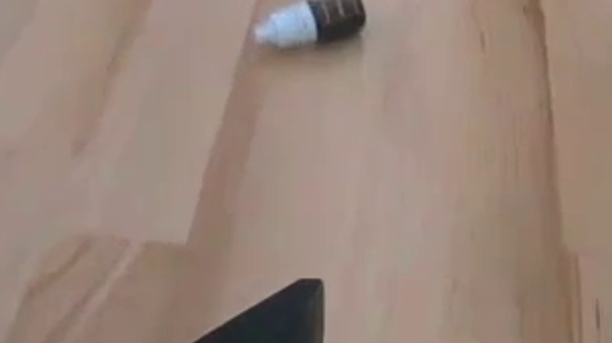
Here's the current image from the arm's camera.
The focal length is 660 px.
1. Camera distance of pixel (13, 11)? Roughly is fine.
12 inches
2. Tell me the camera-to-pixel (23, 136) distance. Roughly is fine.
11 inches
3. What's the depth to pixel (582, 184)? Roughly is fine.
10 inches
